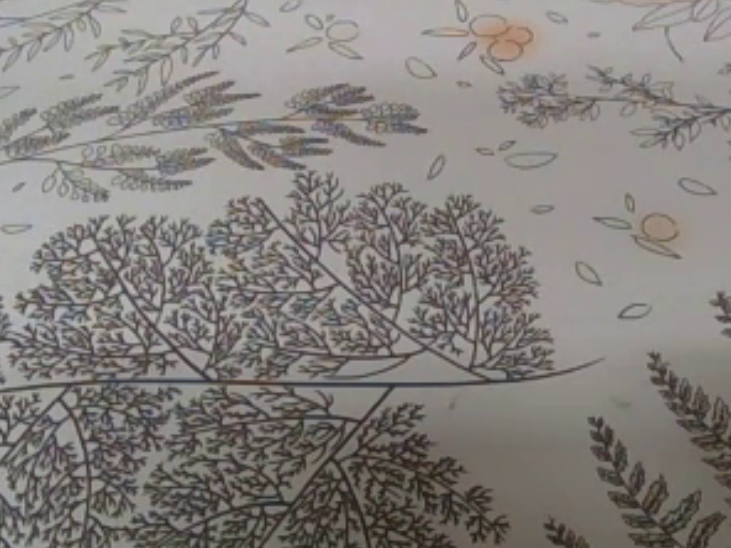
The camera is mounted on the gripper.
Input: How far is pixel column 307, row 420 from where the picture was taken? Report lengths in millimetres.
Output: 182 millimetres
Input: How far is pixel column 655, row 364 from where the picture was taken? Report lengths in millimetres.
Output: 182 millimetres
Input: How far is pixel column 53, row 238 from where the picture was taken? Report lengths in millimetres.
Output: 210 millimetres
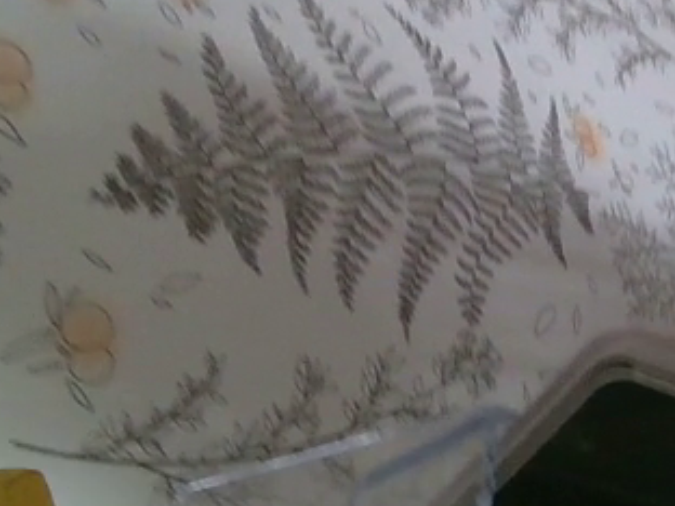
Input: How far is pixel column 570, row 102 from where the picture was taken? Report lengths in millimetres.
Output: 284 millimetres
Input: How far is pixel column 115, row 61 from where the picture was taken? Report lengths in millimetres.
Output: 201 millimetres
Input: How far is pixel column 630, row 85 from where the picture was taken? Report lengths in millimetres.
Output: 307 millimetres
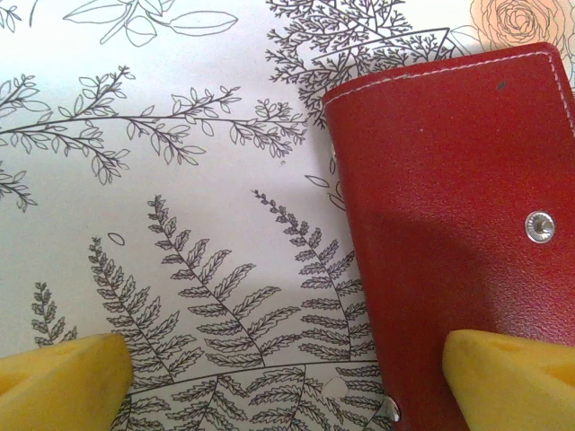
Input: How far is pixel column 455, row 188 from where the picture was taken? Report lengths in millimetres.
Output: 94 millimetres
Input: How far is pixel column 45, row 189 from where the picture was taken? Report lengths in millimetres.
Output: 96 millimetres
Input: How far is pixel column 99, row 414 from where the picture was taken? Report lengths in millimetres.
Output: 80 millimetres
